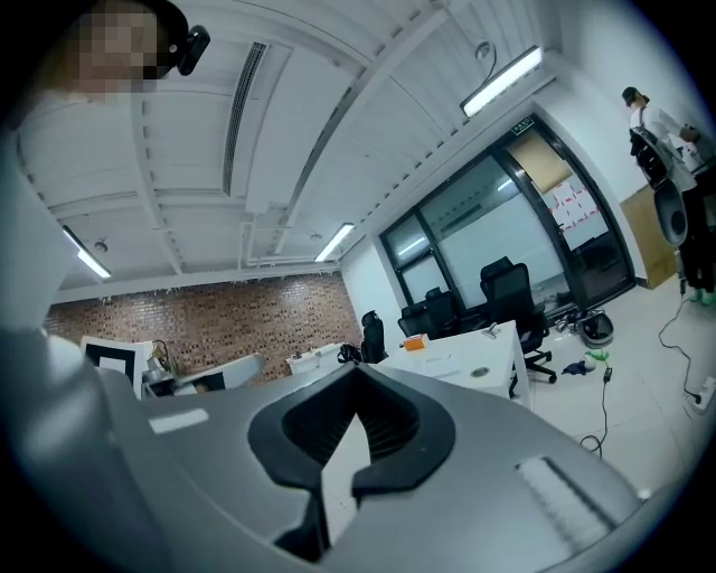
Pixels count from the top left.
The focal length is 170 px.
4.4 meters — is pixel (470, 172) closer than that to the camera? yes
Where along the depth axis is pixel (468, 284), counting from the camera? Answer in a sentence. The camera sees pixel (468, 284) at a depth of 2.34 meters.
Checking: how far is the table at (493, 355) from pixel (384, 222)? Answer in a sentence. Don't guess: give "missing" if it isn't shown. The distance from the table at (493, 355) to pixel (384, 222) is 2.93 meters.
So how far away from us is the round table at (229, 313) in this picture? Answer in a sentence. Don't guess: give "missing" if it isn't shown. missing
